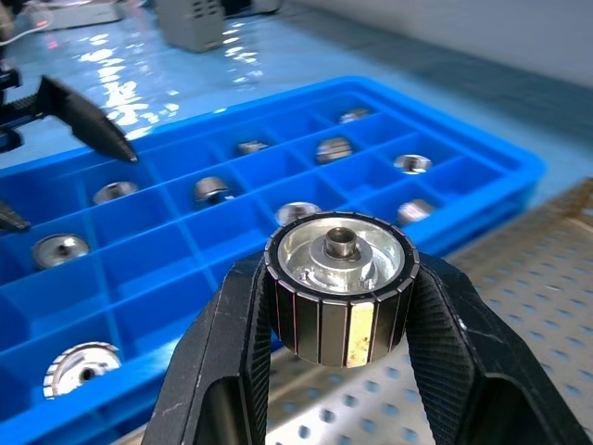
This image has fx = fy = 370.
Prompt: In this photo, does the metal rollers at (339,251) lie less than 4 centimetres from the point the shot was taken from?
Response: No

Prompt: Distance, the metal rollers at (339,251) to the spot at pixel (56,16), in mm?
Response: About 1095 millimetres apart.

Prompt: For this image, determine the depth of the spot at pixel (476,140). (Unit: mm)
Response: It's roughly 275 millimetres from the lens.

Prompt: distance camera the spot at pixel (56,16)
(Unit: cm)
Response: Estimated at 86.1 centimetres.

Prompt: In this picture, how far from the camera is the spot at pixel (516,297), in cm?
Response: Around 23.2 centimetres.

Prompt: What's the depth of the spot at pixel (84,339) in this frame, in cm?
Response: Looks like 19.2 centimetres.

